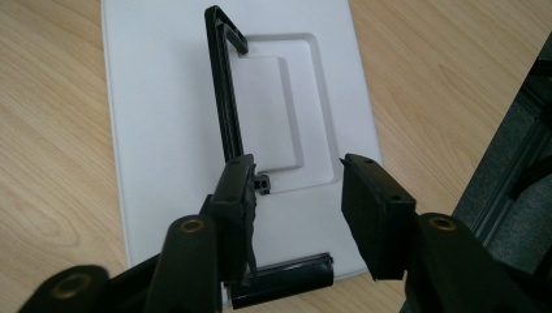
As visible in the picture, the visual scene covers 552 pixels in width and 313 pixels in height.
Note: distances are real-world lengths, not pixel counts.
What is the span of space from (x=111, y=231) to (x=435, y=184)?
251 mm

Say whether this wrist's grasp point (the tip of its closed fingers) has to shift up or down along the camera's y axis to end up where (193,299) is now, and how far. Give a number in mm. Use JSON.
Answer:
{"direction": "down", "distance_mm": 17}

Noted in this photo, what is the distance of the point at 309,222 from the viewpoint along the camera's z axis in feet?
0.62

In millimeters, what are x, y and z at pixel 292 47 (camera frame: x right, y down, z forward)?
(13, -79, 205)

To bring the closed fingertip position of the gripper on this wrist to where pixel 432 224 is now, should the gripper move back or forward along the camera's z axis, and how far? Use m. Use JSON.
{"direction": "back", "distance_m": 0.043}

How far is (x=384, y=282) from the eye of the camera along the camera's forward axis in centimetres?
21.7

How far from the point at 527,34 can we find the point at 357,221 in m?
0.33

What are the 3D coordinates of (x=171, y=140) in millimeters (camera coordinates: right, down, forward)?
(-66, -11, 179)

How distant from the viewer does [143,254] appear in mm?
168

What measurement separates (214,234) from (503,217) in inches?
53.44

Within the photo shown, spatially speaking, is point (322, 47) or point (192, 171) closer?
point (192, 171)

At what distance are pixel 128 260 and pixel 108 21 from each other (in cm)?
15.0

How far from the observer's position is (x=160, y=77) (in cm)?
18.3

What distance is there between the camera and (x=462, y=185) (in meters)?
0.24

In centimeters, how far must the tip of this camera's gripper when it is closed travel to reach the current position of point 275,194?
7.6

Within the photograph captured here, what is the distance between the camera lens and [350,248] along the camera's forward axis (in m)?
0.19

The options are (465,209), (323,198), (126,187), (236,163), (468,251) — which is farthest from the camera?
(465,209)

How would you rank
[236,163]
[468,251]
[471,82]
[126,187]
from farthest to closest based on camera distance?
[471,82] → [126,187] → [236,163] → [468,251]

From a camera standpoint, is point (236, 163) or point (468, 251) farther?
point (236, 163)

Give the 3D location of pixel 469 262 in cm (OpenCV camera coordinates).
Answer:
(4.0, 2.2, 5.8)

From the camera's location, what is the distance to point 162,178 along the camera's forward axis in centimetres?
17.5

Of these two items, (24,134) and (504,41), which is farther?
(504,41)

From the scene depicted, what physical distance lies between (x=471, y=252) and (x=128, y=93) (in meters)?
0.19

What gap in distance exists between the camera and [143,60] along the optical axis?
0.598ft

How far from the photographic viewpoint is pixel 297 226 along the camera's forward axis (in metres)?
0.19

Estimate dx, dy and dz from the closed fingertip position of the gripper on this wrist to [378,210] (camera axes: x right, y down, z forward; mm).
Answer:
(18, 6, -38)

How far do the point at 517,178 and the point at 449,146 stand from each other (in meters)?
1.18
